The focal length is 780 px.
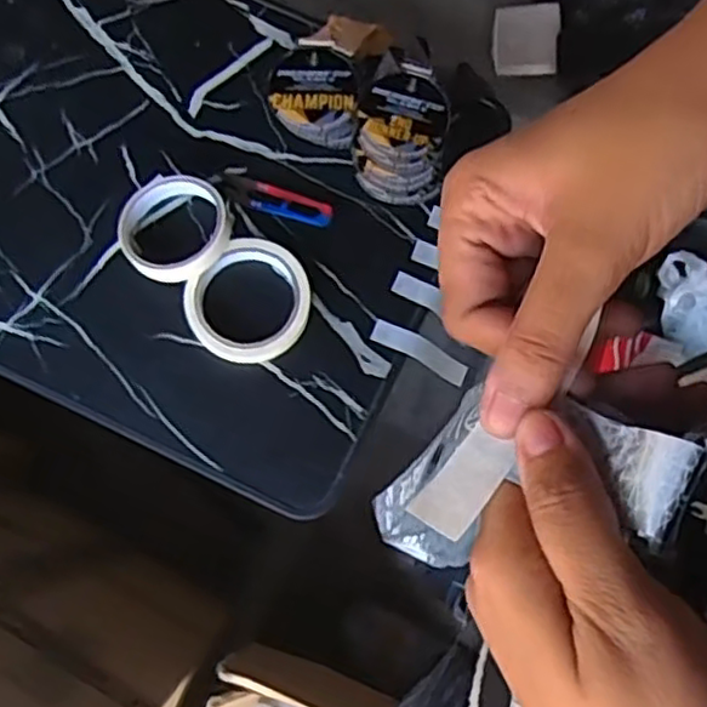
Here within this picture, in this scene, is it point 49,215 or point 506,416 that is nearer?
point 506,416

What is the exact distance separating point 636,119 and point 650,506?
99 millimetres

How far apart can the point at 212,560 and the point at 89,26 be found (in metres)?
0.782

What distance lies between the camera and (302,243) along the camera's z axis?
0.637 metres

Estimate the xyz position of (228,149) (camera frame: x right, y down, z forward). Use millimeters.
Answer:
(-105, -171, 651)

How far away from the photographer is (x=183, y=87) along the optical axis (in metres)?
0.666

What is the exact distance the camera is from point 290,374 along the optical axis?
0.616 metres

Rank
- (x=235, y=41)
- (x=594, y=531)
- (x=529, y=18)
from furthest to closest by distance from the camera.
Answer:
(x=529, y=18) → (x=235, y=41) → (x=594, y=531)

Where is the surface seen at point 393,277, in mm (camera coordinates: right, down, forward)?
(33, -63, 637)

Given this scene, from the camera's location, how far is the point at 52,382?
23.81 inches

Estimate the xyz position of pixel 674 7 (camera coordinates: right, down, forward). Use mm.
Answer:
(394, -424, 948)

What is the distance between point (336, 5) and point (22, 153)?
615mm

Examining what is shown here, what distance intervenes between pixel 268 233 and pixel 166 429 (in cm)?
17.7

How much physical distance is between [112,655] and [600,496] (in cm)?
67.6

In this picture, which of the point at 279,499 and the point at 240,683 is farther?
the point at 240,683

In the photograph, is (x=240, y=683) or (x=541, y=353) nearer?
(x=541, y=353)

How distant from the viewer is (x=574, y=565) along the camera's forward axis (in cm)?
18.6

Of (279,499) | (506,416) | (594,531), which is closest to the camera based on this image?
(594,531)

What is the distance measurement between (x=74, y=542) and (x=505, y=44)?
87.5cm

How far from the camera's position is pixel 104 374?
0.608 metres

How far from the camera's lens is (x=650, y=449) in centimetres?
19.7

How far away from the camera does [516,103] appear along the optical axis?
1.022 metres

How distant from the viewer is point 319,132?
0.626 meters
